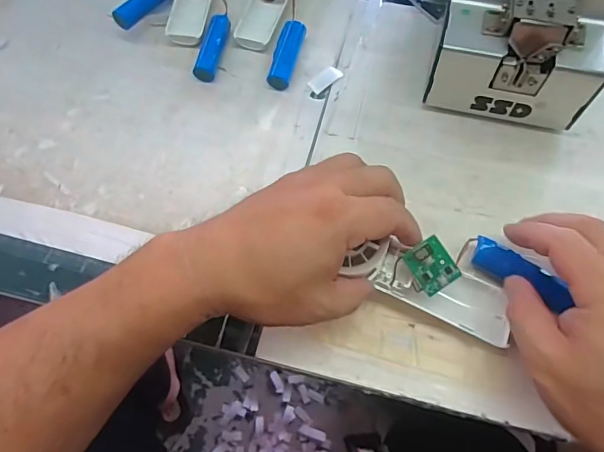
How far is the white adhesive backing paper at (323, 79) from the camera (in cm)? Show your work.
Edge pixels: (310, 92), (339, 69)
Physical size ~ 3.5 cm
Apparent size = sqrt((339 - 310)**2 + (92 - 69)**2) = 37 px
Focal length ~ 450 px
Depth = focal length * physical size / apparent size = 450 * 3.5 / 37 = 42.6 cm
